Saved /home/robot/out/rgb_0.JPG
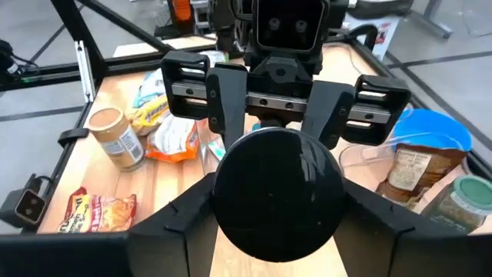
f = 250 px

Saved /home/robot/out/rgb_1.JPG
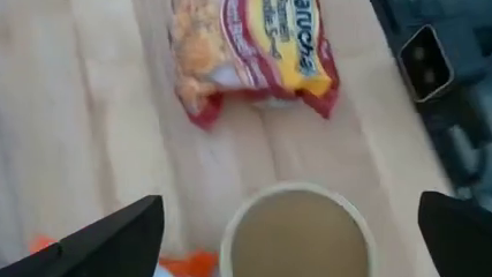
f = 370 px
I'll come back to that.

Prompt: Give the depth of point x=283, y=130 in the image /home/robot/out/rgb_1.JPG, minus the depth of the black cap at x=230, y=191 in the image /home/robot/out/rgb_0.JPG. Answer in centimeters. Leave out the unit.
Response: 17.3

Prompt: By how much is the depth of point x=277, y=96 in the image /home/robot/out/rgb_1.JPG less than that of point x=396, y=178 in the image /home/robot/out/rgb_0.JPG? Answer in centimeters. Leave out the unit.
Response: 10.7

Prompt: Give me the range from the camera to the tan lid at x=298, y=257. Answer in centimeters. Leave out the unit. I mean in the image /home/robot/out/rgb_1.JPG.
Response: 12.9

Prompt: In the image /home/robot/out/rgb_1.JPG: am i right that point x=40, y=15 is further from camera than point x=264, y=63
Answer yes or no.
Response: Yes

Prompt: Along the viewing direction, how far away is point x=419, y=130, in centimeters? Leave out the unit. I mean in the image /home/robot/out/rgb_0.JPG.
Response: 45.6

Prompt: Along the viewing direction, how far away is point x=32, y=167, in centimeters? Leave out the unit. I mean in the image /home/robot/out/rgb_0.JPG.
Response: 161.1

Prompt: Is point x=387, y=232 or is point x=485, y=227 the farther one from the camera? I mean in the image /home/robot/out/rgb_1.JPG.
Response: point x=387, y=232

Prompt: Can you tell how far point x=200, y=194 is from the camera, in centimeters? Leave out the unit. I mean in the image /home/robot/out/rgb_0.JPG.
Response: 8.2

